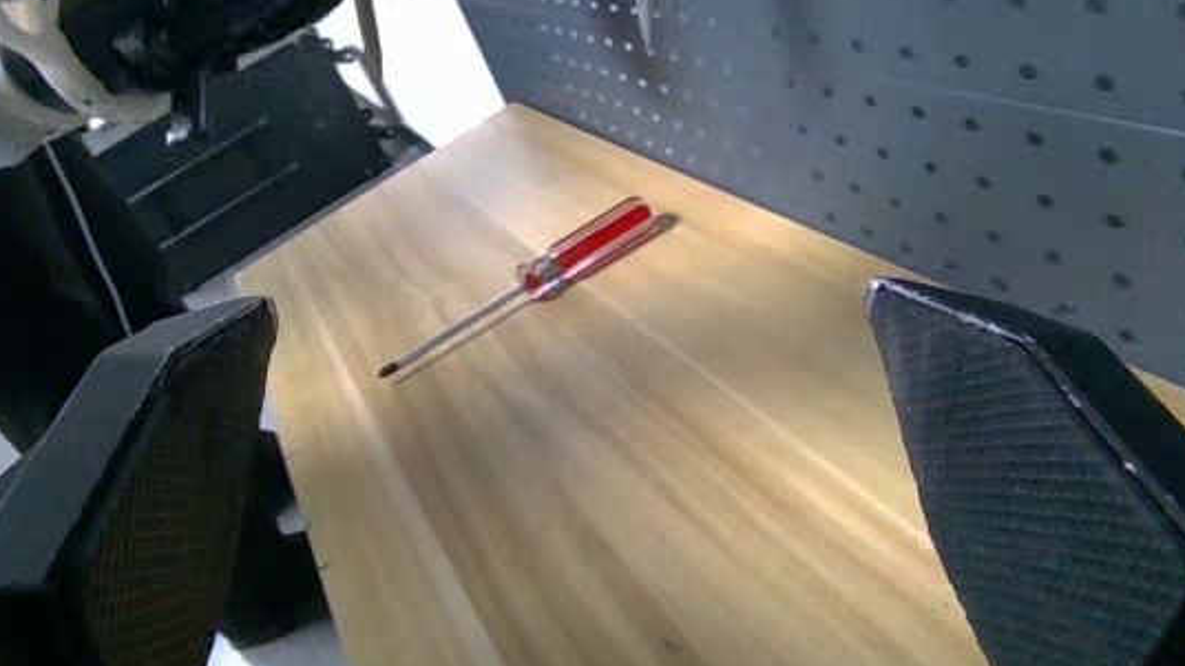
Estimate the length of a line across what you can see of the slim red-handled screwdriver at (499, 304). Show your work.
True size ≈ 18.1 cm
Opposite edges: (383, 377), (651, 210)
Size in the image = √((651 − 383)² + (377 − 210)²) = 316 px
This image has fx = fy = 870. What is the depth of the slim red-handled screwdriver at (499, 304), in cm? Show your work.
Distance from the camera = focal length × true size / size in the image = 870 × 18.1 / 316 = 49.8 cm
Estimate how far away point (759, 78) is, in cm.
40.6
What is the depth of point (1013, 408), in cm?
7.5
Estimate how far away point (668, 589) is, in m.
0.297
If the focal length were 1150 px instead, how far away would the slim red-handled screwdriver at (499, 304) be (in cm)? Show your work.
Distance from the camera = focal length × true size / size in the image = 1150 × 18.1 / 316 = 65.9 cm
